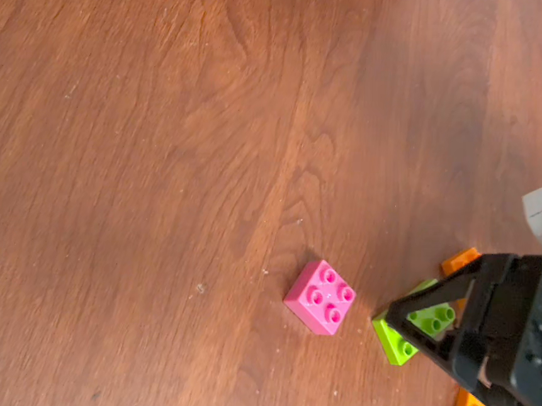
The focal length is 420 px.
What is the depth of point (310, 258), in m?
0.285
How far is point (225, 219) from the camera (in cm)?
26.7
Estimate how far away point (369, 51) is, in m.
0.346
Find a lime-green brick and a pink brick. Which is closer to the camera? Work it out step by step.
Lime-green brick: at (430, 318), depth ≈ 29.2 cm
Pink brick: at (321, 298), depth ≈ 25.7 cm
Compare the depths: 25.7 < 29.2
Closer: pink brick
